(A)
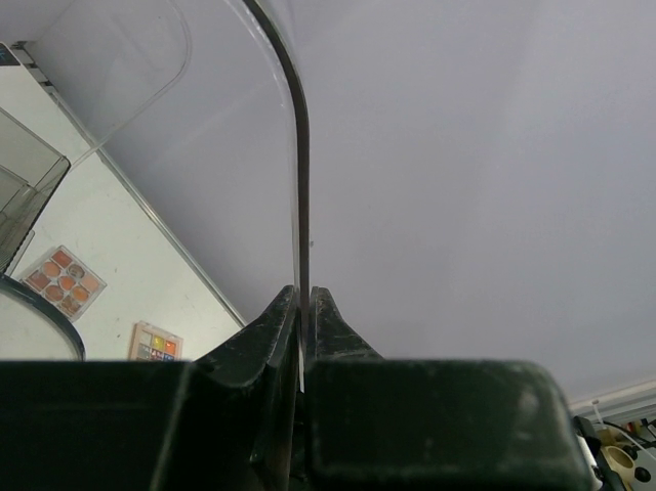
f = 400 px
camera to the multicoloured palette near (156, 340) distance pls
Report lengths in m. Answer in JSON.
{"value_m": 0.534}
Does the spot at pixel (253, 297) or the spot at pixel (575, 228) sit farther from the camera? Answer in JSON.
{"value": "spot at pixel (253, 297)"}
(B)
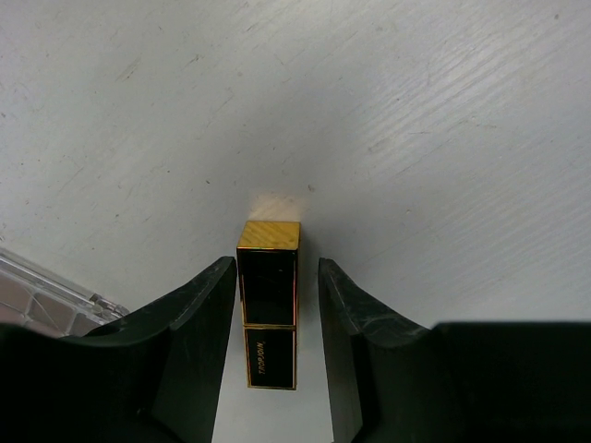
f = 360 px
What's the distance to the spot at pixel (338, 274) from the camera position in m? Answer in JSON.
{"value_m": 0.119}
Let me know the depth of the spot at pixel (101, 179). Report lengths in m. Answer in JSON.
{"value_m": 0.149}
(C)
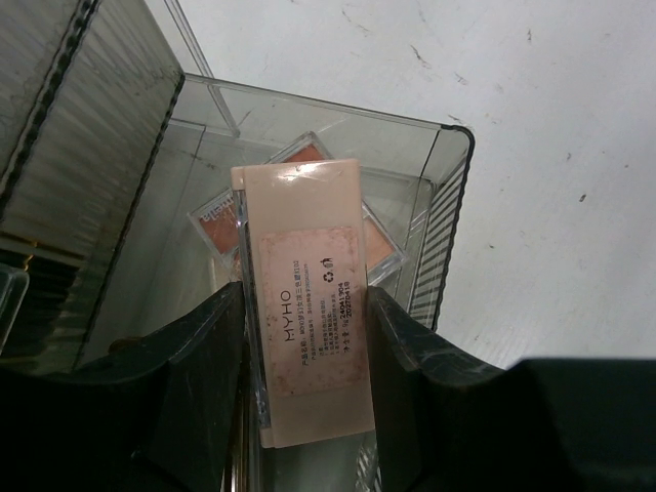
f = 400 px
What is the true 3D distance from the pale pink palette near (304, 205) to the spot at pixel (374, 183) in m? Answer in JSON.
{"value_m": 0.071}
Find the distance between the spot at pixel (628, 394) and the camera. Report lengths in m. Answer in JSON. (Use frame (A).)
{"value_m": 0.710}
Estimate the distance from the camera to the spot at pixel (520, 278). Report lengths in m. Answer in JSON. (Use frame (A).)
{"value_m": 0.662}
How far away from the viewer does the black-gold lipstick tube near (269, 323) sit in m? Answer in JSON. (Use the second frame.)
{"value_m": 0.148}
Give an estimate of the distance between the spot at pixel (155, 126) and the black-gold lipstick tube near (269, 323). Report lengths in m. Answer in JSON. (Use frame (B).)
{"value_m": 0.089}
